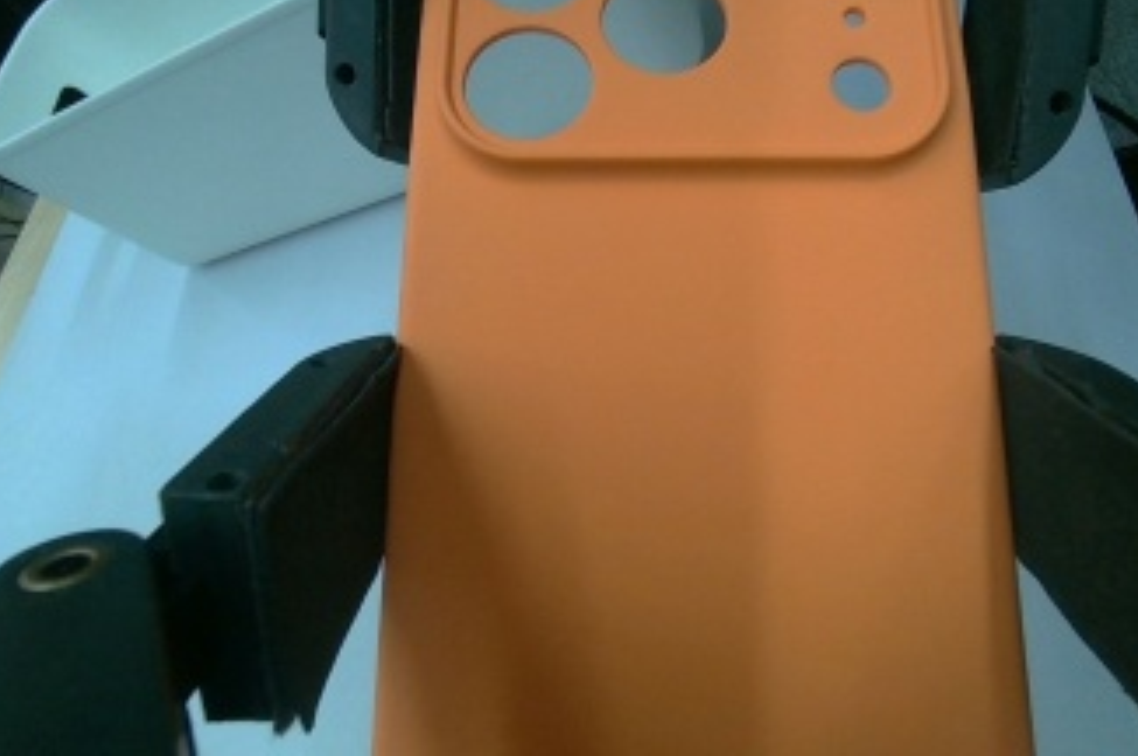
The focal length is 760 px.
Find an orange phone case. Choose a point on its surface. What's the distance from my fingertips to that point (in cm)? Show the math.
Where the fingertips would meet: at (674, 386), depth ≈ 11.4 cm
Orange phone case: at (705, 568), depth ≈ 8.0 cm
Forward = object depth - fingertip depth = 8.0 - 11.4 = -3.4 cm
Right of the fingertips ≈ 0.0 cm
Down from the fingertips ≈ 1.7 cm
Total distance = √(forward² + right² + down²) = √((-3.4)² + 0.0² + 1.7²) = 3.8 cm
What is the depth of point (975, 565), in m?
0.08
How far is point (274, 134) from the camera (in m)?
0.28
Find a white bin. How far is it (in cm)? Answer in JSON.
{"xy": [204, 155], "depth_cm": 28.3}
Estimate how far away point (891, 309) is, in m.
0.09
